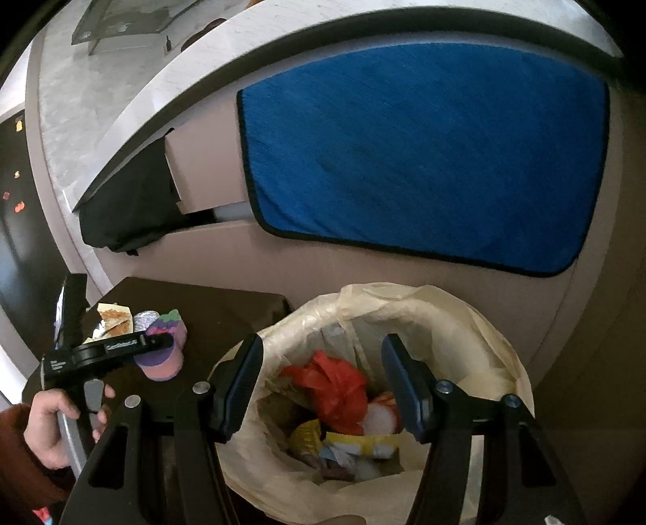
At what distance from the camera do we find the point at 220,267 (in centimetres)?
37.3

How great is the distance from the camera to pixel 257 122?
0.684 feet

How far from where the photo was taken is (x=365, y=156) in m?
0.197

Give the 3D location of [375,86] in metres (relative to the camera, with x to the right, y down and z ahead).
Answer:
(0.044, -0.152, 0.157)

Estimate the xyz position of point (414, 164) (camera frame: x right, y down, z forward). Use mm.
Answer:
(78, -92, 185)

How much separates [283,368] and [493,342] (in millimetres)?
206

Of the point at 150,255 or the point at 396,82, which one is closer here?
the point at 396,82

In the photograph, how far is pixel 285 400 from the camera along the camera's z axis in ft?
0.816

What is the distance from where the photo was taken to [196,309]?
0.364 meters

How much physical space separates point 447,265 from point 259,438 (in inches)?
9.35

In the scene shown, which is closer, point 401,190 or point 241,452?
point 241,452

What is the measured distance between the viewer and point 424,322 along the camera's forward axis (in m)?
0.226

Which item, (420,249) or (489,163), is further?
(420,249)

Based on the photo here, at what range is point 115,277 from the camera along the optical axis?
683 mm

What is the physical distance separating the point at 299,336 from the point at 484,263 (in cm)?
20.6

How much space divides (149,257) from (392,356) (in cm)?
56.3

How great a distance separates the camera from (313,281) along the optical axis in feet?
1.036

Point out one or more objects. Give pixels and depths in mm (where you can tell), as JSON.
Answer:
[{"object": "cream bag", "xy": [444, 323], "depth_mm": 206}, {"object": "marble counter", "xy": [101, 101]}, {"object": "sponge", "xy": [166, 360], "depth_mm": 240}, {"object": "blue towel", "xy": [424, 158], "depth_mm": 178}, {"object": "black cloth", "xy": [133, 214], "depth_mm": 361}]
